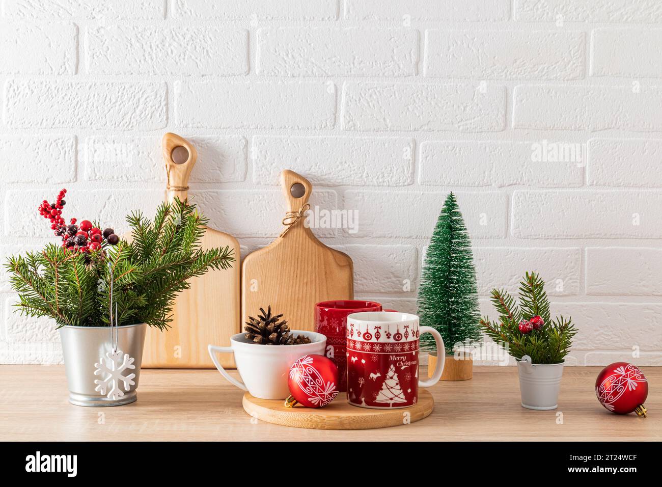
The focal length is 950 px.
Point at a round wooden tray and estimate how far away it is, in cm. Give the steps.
Pixel: (337, 414)
Endpoints: (244, 410), (430, 412)
Size in pixels = sqrt((430 - 244)^2 + (412 - 410)^2) = 186 px
True size ≈ 19.2 cm
Depth = focal length * true size / size in pixels = 950 * 19.2 / 186 = 98.1 cm
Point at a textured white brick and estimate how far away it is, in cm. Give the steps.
Pixel: (151, 158)
Endpoints: (83, 158), (245, 160)
Size in pixels = sqrt((245 - 83)^2 + (160 - 158)^2) = 162 px
True size ≈ 21.2 cm
Depth = focal length * true size / size in pixels = 950 * 21.2 / 162 = 124.3 cm
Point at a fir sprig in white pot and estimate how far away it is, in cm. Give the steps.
Pixel: (532, 341)
Endpoints: (520, 283), (551, 409)
Size in pixels = sqrt((551 - 520)^2 + (409 - 283)^2) = 130 px
True size ≈ 14.3 cm
Depth = focal length * true size / size in pixels = 950 * 14.3 / 130 = 104.5 cm
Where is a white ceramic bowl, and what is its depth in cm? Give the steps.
Pixel: (266, 363)
Endpoints: (218, 371), (323, 352)
Size in pixels = sqrt((323 - 218)^2 + (371 - 352)^2) = 107 px
True size ≈ 11.4 cm
Depth = focal length * true size / size in pixels = 950 * 11.4 / 107 = 101.2 cm
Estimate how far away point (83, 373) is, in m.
1.03
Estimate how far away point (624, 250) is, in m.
1.26
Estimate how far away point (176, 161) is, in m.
1.23
